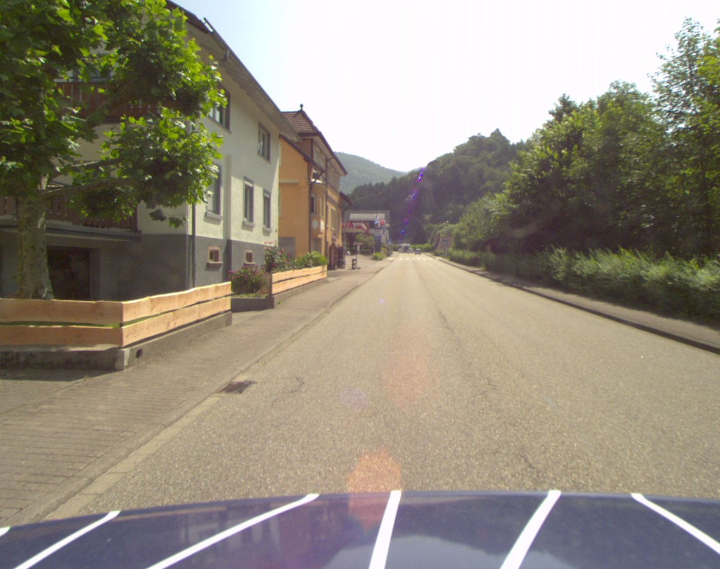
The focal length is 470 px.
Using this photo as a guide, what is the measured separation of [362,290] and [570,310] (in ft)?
29.8

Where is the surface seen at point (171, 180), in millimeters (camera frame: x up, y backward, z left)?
(1782, -8167, 3161)

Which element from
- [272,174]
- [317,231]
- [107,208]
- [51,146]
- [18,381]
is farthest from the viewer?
[317,231]

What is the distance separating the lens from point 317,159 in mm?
30285

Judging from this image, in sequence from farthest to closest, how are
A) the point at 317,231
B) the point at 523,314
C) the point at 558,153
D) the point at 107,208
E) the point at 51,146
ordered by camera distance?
1. the point at 317,231
2. the point at 558,153
3. the point at 523,314
4. the point at 107,208
5. the point at 51,146

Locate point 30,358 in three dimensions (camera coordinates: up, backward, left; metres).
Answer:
(-0.96, -6.67, 4.32)

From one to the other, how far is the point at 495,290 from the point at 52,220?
626 inches

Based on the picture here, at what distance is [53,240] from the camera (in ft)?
33.8

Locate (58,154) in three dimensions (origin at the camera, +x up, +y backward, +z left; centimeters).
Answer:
(171, -639, 391)

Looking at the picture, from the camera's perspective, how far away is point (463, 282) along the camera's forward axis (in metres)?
24.3

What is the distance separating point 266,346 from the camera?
8631 mm

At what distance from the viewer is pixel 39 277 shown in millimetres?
8432

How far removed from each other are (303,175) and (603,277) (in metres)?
18.7

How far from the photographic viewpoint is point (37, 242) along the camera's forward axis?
8.40 meters

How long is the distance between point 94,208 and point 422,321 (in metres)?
7.26

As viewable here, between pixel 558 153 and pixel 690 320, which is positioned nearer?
pixel 690 320

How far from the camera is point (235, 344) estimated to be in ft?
28.2

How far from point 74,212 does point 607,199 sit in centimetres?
1844

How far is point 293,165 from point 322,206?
338cm

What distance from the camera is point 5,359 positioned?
657 cm

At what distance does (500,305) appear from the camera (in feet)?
46.9

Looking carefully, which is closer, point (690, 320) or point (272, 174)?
point (690, 320)

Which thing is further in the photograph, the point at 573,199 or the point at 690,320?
the point at 573,199
